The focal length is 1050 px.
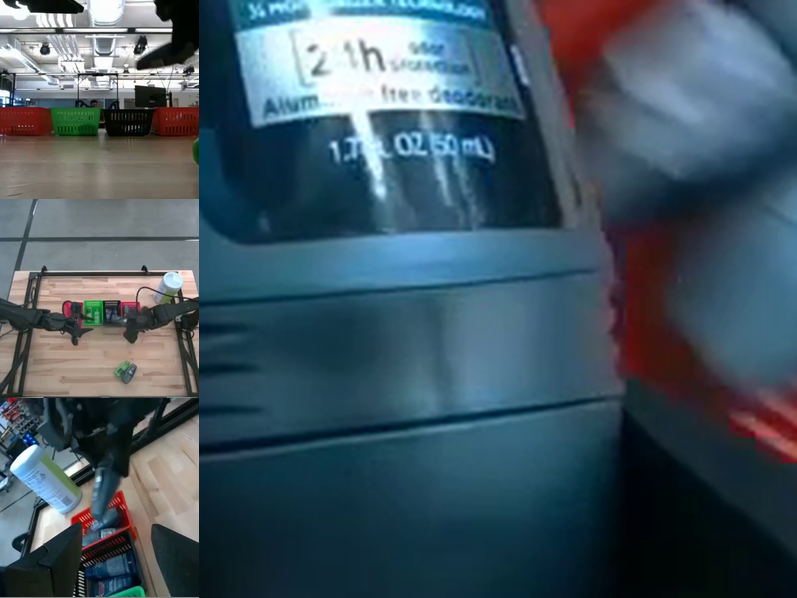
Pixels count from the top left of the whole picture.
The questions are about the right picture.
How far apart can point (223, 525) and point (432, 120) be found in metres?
0.035

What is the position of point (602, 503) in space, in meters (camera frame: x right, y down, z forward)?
(0.008, 0.016, 0.088)

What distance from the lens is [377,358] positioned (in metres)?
0.077

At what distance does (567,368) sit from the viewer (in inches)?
3.35

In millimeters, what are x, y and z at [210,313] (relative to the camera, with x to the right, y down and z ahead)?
(-21, 1, 76)

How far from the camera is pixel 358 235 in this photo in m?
0.077

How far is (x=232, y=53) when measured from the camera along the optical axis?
0.079 meters

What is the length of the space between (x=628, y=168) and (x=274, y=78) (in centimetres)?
17.0

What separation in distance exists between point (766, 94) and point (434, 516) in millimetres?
177

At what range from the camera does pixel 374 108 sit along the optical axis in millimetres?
80

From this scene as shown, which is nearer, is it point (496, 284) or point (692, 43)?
point (496, 284)

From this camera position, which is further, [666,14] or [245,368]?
[666,14]

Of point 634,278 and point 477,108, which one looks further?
point 634,278

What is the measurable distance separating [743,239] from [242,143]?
0.170m

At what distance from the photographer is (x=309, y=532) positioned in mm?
77

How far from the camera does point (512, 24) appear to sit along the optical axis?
0.092 meters

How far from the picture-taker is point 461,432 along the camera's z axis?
0.258ft

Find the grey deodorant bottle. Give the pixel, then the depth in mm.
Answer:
[344,149], 78 mm
